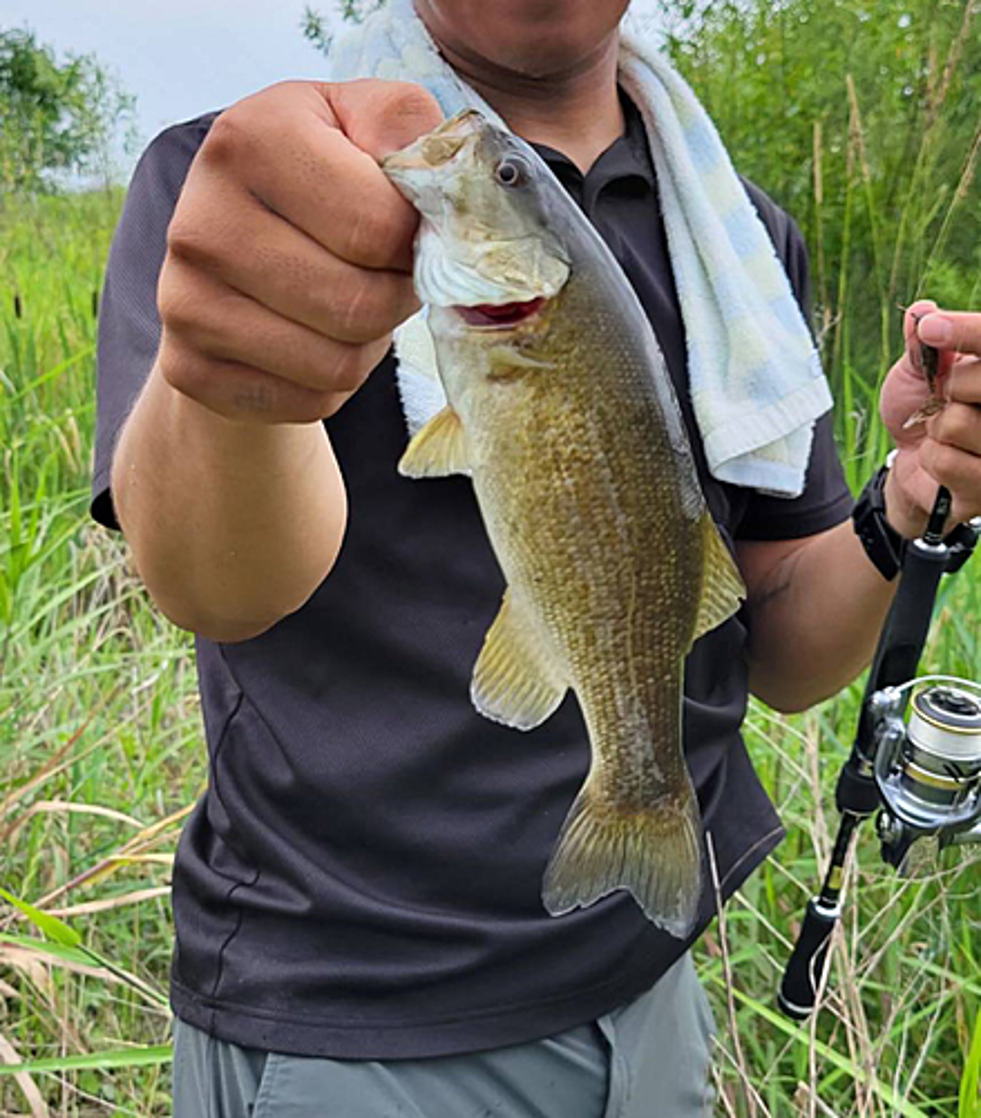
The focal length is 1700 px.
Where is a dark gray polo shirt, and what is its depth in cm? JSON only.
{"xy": [387, 725], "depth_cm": 109.1}
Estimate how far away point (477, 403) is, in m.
0.891
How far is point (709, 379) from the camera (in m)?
1.195
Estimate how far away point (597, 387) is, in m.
0.899
